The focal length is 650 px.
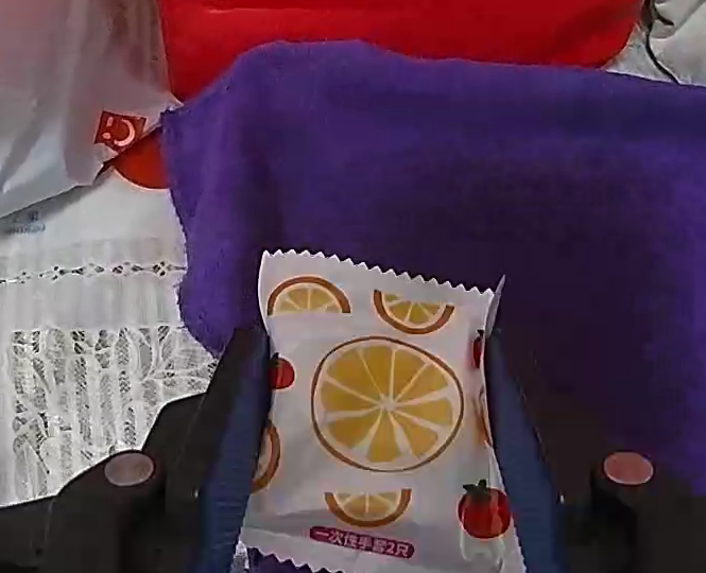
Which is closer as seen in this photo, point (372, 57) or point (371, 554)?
point (371, 554)

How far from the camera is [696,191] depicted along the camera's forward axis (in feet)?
0.93

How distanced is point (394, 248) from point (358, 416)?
0.427 feet

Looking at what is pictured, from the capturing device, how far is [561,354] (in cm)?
23.4

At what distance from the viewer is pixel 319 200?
0.799 ft

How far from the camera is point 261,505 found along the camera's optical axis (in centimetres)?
11.0

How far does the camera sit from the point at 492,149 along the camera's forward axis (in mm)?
271

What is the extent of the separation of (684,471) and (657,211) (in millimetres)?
122

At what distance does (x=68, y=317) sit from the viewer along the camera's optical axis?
22.1cm

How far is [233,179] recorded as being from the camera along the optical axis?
0.709ft

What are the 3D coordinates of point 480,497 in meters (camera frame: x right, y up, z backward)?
(0.023, -0.039, -0.114)

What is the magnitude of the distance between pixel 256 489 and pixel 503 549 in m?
0.04

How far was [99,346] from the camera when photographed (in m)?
0.22

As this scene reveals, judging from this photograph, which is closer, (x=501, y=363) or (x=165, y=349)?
(x=501, y=363)

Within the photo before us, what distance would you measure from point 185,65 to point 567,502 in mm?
239

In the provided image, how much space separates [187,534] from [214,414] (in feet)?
0.07

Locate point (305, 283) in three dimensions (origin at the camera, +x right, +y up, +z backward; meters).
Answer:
(-0.010, 0.000, -0.130)

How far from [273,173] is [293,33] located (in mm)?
62

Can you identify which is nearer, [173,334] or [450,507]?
[450,507]

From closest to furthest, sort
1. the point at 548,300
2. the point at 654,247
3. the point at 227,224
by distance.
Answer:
the point at 227,224, the point at 548,300, the point at 654,247

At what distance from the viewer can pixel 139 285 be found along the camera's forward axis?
0.23 metres

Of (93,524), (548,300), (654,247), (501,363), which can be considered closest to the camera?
(93,524)

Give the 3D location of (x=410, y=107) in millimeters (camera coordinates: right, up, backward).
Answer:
(23, 72, -257)
